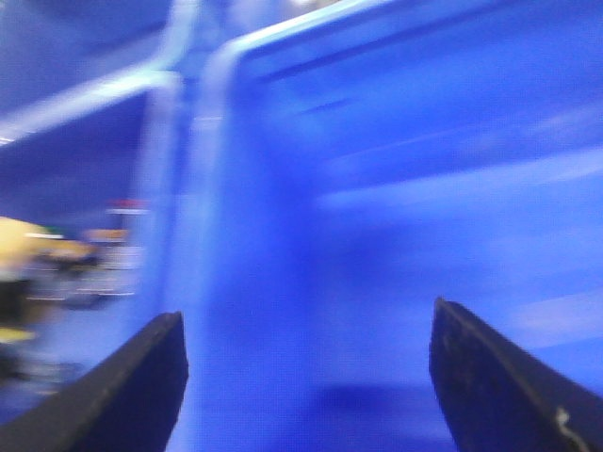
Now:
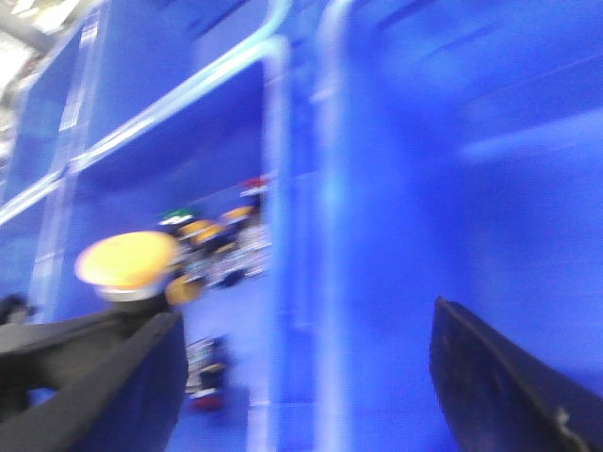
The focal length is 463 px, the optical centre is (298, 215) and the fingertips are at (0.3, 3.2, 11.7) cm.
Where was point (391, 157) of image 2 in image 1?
[260, 192]
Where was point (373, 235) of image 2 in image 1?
[239, 255]
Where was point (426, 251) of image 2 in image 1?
[285, 277]
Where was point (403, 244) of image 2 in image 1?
[265, 267]
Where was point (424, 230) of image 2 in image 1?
[284, 258]
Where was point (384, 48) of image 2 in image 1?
[261, 100]
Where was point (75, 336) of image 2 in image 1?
out of view
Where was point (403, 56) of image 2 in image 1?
[276, 110]
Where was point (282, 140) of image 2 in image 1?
[164, 163]
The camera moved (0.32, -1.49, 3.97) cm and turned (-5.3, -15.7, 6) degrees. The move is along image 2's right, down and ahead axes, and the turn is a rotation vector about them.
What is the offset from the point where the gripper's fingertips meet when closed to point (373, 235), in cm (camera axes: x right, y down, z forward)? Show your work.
Match in image 1: (239, 255)
Lens distortion: small
Without the rotation = (239, 255) rotated by (5.3, 15.7, -6) degrees = (369, 211)
Parallax in y = 211 - 235 = -24 px
Pixels from centre = 211 - 215 = -4 px
Depth = (focal length * move down - pixels from centre * move ahead) / parallax = (463 * (-1.49) - (-4) * 3.97) / (-24) = (-689.87 - (-15.88)) / (-24) = -673.99 / (-24) = 28.1 cm
Right of the camera = (x - centre x) * depth / focal length = (373 - 298) * 28.1 / 463 = 4.6 cm
Down from the camera = (y - centre y) * depth / focal length = (235 - 215) * 28.1 / 463 = 1.2 cm
Offset = (right, down, depth) - fingertips = (4.6, 1.2, 28.1) - (0.3, 3.2, 11.7) = (4.3, -2.0, 16.4) cm
Would closing now pinch that exact spot? no
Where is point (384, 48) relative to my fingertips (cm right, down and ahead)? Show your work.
Match in image 1: (261, 100)
Lens distortion: small
Without the rotation = (261, 100) rotated by (5.3, 15.7, -6) degrees = (375, 49)
Parallax in x = 375 - 384 = -9 px, too small to triangulate
Estimated depth ~ 31.7 cm
Right of the camera = (x - centre x) * depth / focal length = (384 - 298) * 31.7 / 463 = 5.9 cm
Down from the camera = (y - centre y) * depth / focal length = (48 - 215) * 31.7 / 463 = -11.4 cm
Offset = (right, down, depth) - fingertips = (5.9, -11.4, 31.7) - (0.3, 3.2, 11.7) = (5.6, -14.6, 20.0) cm
Would closing now pinch that exact spot? no
